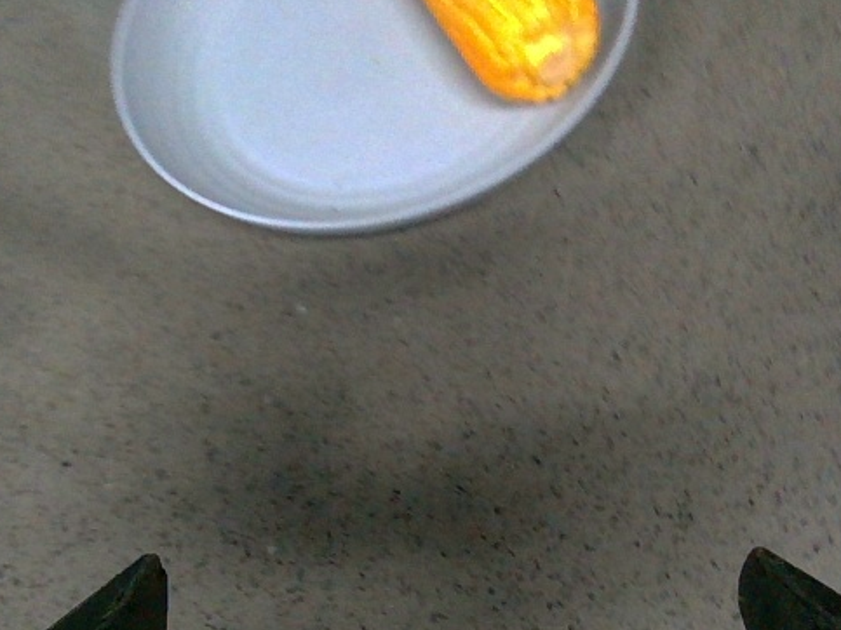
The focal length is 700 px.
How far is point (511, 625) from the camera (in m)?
0.23
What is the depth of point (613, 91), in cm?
28.2
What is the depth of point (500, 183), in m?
0.25
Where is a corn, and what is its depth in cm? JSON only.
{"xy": [516, 28], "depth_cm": 24.8}
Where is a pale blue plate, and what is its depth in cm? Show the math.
Location: (342, 110)
Edges: (117, 112), (587, 112)
Size in pixels = 587 - 117 = 470 px
Physical size: about 19.3 cm
Depth = focal length * physical size / size in pixels = 700 * 19.3 / 470 = 28.7 cm
